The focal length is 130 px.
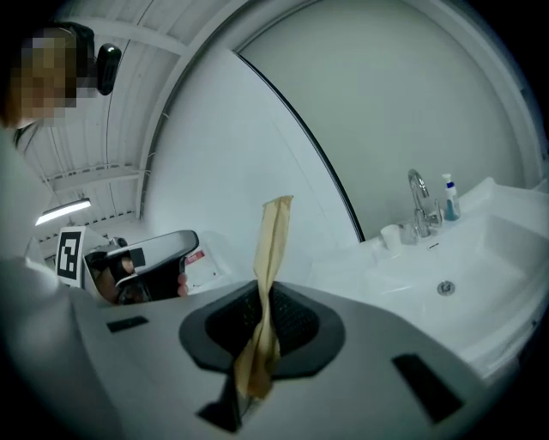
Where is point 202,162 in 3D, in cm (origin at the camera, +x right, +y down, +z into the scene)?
(-53.3, -42.0, 86.4)

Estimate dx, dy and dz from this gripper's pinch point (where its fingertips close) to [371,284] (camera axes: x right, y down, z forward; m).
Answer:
(0.338, 0.169, 0.235)

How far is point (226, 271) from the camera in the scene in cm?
102.8

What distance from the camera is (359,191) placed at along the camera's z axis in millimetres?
571

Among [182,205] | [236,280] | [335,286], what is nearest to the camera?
[335,286]

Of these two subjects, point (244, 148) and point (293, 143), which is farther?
point (244, 148)

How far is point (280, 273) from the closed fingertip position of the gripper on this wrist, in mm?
700

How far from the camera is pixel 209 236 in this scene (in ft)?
3.355

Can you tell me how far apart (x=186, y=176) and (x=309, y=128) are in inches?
41.66

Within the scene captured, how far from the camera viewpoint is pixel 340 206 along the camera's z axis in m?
0.509

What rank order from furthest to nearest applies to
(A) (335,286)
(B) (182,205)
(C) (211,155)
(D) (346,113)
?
(B) (182,205) → (C) (211,155) → (D) (346,113) → (A) (335,286)

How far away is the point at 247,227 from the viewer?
2.583 feet

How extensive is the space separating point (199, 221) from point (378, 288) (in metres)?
1.245

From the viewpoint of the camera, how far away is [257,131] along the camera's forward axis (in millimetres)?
609

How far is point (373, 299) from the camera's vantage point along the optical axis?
0.318 m

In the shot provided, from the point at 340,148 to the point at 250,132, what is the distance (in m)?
0.479

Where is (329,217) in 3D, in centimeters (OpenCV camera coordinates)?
(25.2, -0.3, 54.1)

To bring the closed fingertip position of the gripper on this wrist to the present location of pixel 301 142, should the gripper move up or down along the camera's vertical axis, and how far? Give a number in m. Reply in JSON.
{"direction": "up", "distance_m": 0.393}

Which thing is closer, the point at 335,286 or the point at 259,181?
the point at 335,286

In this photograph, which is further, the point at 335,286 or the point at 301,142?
the point at 301,142

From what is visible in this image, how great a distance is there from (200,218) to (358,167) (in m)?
1.186

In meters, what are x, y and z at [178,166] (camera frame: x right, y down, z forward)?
(-0.913, -0.509, 1.051)

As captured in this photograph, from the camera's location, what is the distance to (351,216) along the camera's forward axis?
551mm

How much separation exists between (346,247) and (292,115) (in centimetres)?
65.8

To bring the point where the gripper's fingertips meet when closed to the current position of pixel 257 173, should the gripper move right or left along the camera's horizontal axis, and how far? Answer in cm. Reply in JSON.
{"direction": "left", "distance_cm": 7.2}

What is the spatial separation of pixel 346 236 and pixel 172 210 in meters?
1.712

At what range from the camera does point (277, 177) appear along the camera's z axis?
0.619 m
